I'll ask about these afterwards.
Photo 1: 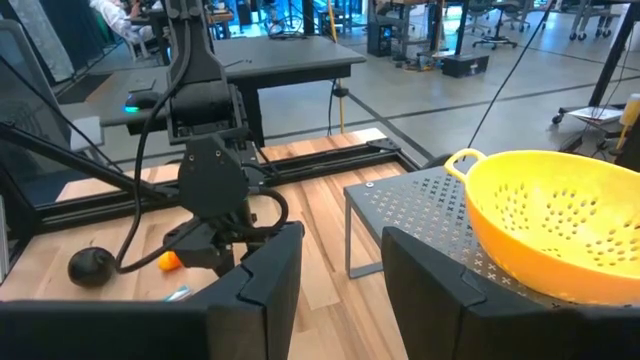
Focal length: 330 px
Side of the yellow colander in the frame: right.
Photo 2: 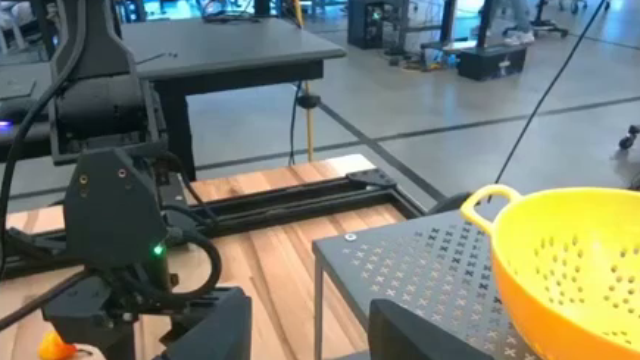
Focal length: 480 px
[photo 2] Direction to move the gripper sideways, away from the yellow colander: left.
